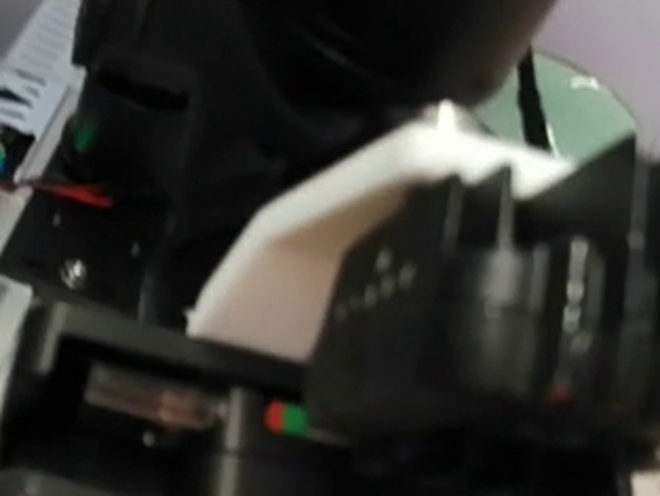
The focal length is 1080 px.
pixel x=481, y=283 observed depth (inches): 3.3
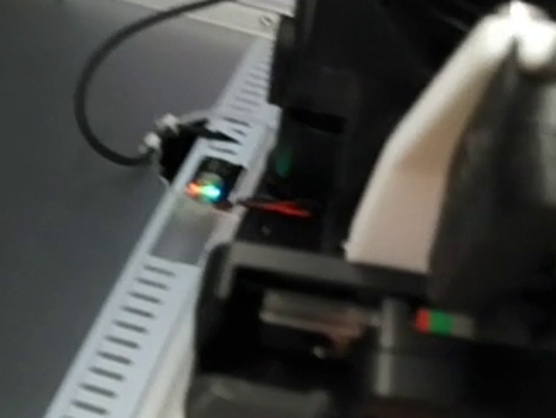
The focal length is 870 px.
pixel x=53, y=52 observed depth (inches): 24.9
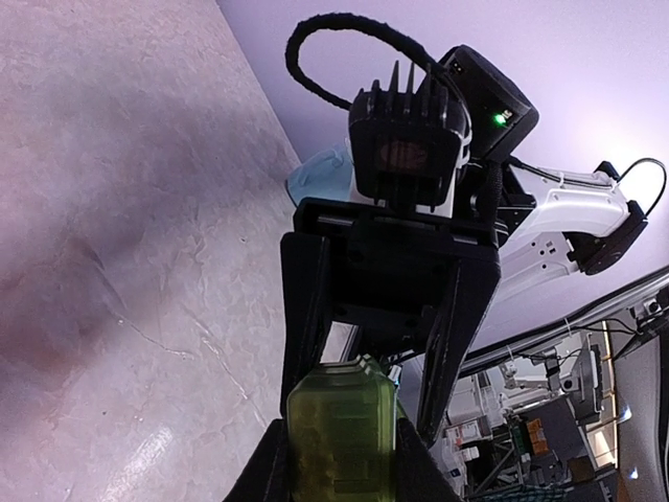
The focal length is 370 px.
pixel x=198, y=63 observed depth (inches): 17.3
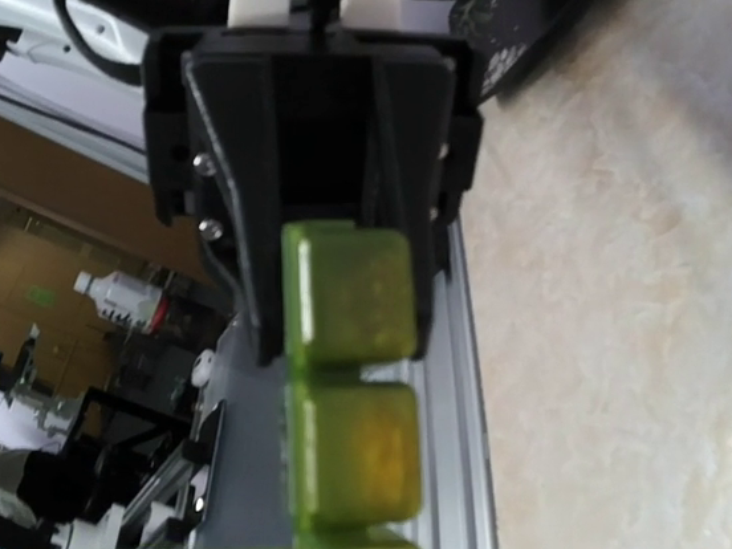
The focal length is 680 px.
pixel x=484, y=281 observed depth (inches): 16.9
